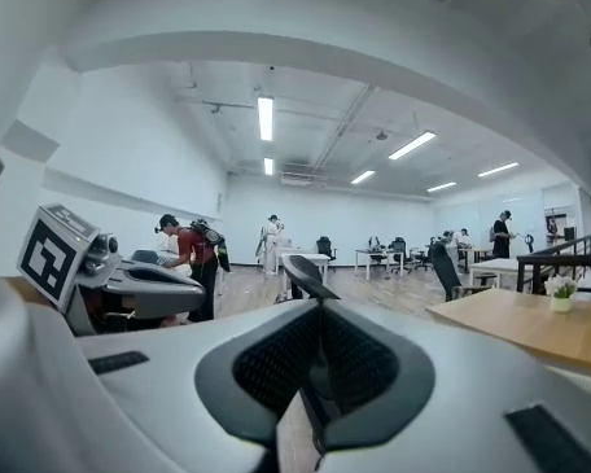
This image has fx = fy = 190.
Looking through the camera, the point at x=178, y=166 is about 297 centimetres away.
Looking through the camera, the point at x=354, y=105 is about 252 centimetres away.
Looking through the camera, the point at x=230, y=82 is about 220 centimetres away.
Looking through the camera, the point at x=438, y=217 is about 519 centimetres away.
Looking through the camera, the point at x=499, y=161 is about 356 centimetres away.
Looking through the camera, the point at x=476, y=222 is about 414 centimetres away.
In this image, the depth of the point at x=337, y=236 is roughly 581 centimetres.
